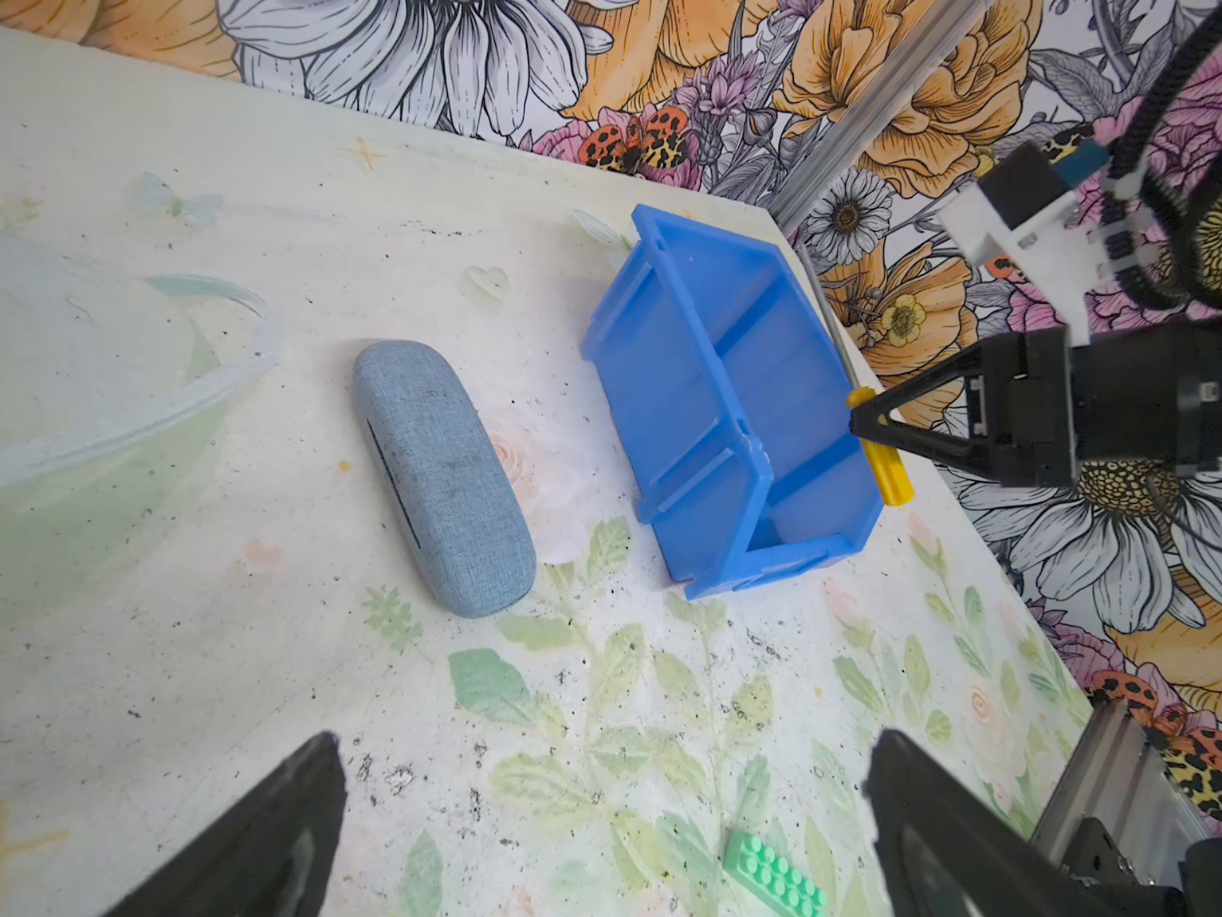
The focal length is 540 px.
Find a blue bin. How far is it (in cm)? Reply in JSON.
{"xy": [711, 350], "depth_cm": 32.7}
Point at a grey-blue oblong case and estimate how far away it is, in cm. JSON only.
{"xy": [424, 433], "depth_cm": 29.1}
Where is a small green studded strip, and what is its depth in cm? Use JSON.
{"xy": [759, 868], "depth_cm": 28.7}
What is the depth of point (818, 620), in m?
0.425
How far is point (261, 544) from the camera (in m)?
0.261
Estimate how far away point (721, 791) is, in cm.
31.3
